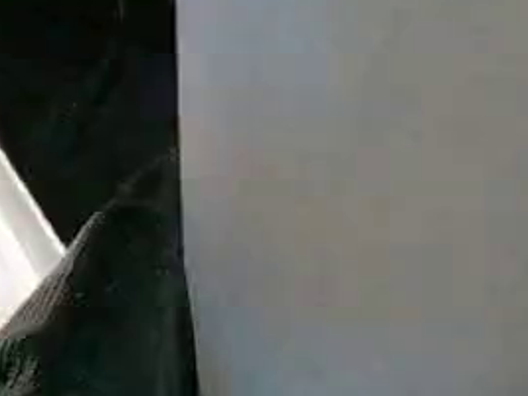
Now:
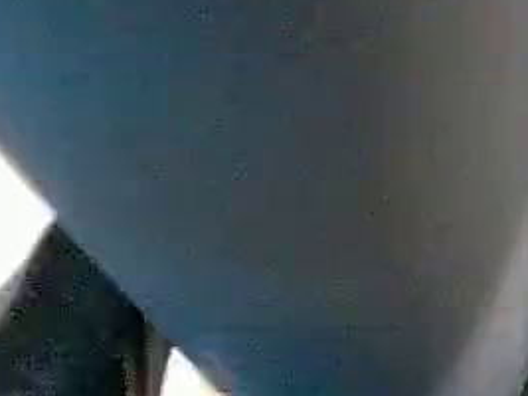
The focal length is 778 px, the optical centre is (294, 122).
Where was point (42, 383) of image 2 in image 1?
on the gripper
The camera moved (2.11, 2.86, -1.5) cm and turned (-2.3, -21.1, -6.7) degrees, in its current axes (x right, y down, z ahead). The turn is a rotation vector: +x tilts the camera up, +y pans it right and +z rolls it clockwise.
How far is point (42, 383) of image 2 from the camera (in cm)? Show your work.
Same point in image 1: it moves with the camera, so can't triangulate
Estimated depth ≈ 6.2 cm
